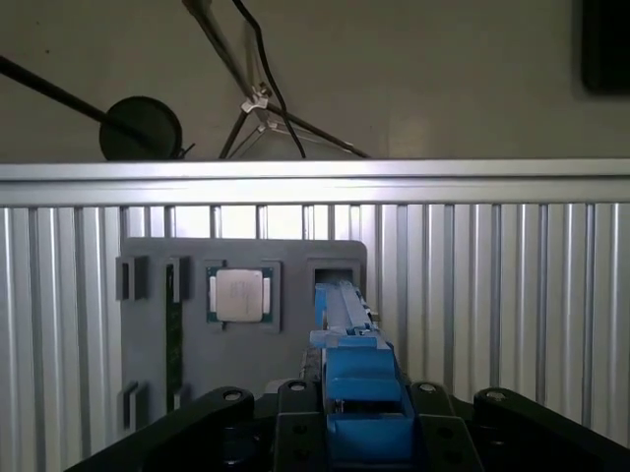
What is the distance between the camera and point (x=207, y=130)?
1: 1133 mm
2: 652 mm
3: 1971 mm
1: 1133 mm
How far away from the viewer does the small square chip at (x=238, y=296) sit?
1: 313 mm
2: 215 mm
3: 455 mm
1: 313 mm
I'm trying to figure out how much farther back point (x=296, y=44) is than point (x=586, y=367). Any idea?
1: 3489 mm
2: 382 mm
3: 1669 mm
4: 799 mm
4: 799 mm
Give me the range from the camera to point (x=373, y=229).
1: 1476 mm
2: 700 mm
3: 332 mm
3: 332 mm
